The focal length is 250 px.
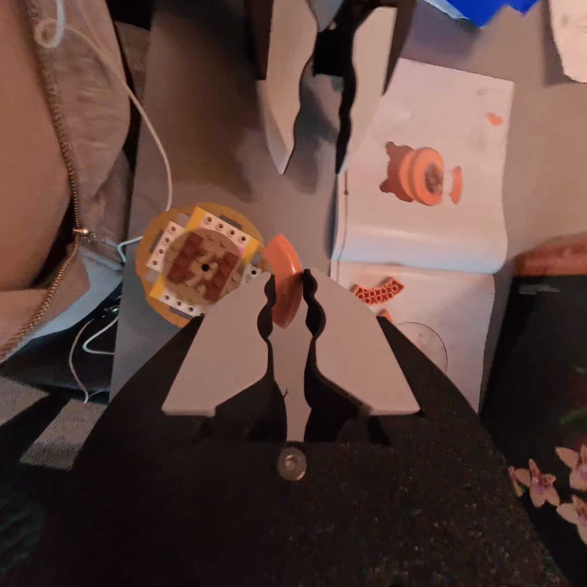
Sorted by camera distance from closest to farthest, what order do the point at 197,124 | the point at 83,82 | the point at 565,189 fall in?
the point at 83,82
the point at 197,124
the point at 565,189

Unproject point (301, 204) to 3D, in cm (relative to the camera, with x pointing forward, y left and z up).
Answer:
(22.9, -0.8, 8.3)

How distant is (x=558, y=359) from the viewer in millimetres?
210

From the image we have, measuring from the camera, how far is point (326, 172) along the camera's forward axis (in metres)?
0.23

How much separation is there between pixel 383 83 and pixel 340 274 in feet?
0.47

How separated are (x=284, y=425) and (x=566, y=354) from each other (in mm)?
251

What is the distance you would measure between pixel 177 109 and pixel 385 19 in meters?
0.17

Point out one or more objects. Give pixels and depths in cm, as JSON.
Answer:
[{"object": "smooth orange curved brick", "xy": [284, 286], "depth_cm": 13.7}, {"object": "round pot model", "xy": [198, 265], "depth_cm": 15.5}]

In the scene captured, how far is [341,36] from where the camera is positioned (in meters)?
0.16

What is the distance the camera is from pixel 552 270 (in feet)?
0.75

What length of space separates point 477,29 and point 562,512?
1.414ft

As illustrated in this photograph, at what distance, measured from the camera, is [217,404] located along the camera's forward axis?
64mm

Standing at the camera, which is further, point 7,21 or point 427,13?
point 427,13

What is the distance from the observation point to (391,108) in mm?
235

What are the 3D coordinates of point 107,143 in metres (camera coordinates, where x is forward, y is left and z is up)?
(0.173, 0.131, 0.105)

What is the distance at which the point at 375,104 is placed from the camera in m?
0.17

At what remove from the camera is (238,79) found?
21.5 cm

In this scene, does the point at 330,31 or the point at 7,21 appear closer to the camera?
the point at 7,21
